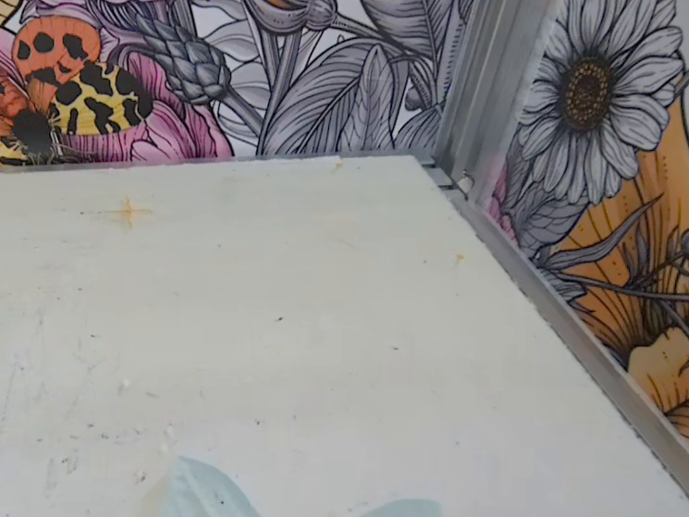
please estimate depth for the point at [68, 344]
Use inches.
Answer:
Roughly 10.2 inches.
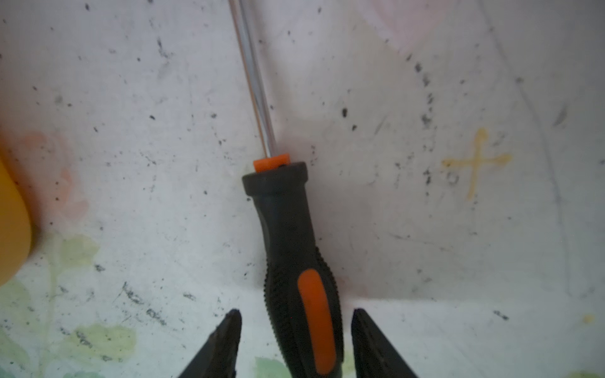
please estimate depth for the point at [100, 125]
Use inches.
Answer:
Roughly 3.6 inches.
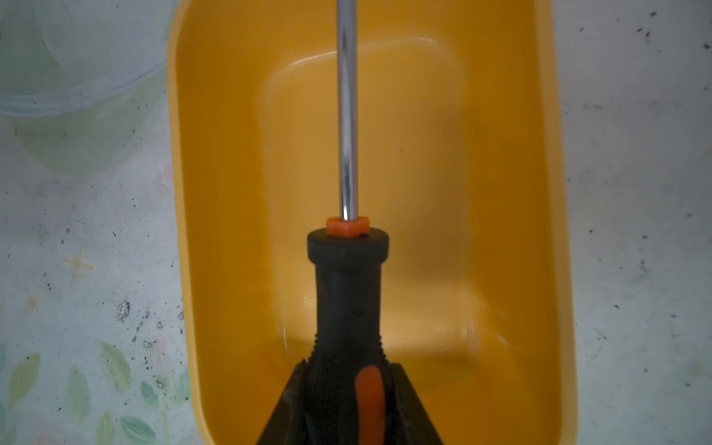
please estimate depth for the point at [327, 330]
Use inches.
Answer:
Roughly 2.9 inches.
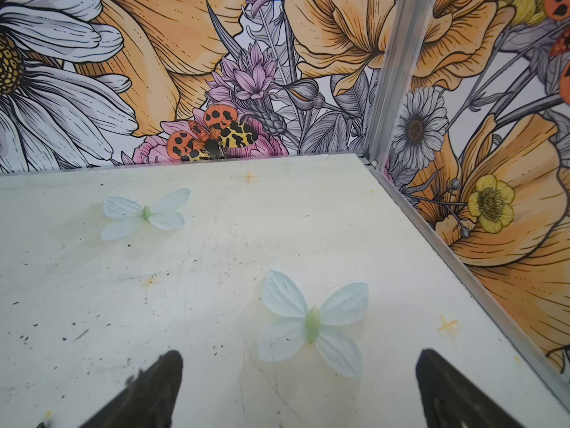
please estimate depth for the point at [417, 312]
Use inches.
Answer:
Roughly 8.3 inches.
